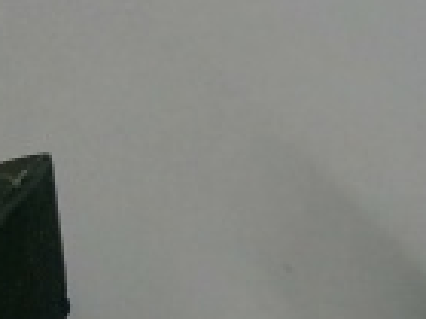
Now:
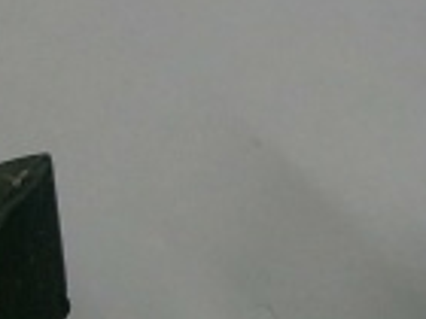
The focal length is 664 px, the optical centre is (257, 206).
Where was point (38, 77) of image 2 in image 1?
[68, 165]
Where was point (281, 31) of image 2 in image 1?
[313, 141]
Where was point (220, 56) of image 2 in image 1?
[250, 161]
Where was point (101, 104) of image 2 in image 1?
[129, 200]
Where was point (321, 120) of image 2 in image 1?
[348, 238]
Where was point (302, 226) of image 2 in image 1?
out of view
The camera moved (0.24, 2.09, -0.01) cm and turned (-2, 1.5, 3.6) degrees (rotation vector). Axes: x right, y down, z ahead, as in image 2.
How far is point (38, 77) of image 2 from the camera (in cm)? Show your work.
In image 1: (68, 165)
Lens distortion: small
With the camera's turn undone = (68, 165) rotated by (2, -1.5, -3.6) degrees = (46, 154)
Disparity in y = 154 - 77 = 77 px
Pixels from centre = 154 - 206 = -52 px
Depth = (focal length · move down - pixels from centre · move ahead) / disparity = (664 · 2.09 - (-52) · (-0.01)) / 77 = (1387.76 - 0.52) / 77 = 1387.24 / 77 = 18.0 cm
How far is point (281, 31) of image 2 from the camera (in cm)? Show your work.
In image 1: (313, 141)
Lens distortion: small
With the camera's turn undone = (313, 141) rotated by (2, -1.5, -3.6) degrees = (291, 115)
Disparity in y = 115 - 31 = 84 px
Pixels from centre = 115 - 206 = -91 px
Depth = (focal length · move down - pixels from centre · move ahead) / disparity = (664 · 2.09 - (-91) · (-0.01)) / 84 = (1387.76 - 0.91) / 84 = 1386.85 / 84 = 16.5 cm
